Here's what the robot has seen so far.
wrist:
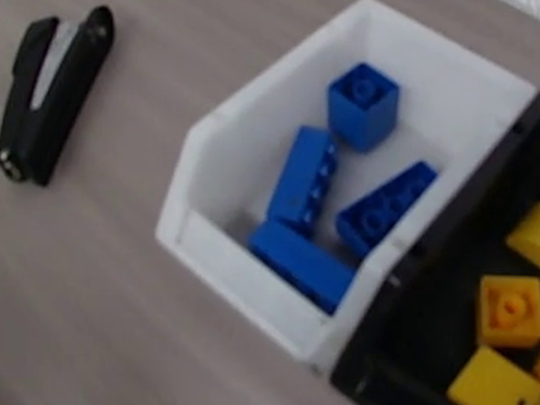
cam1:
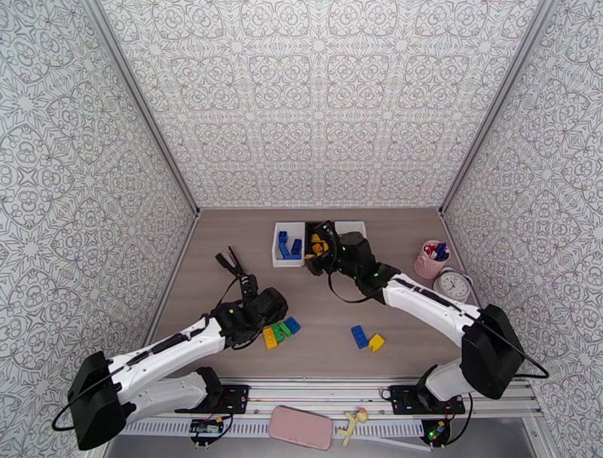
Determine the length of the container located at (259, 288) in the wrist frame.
0.186 m
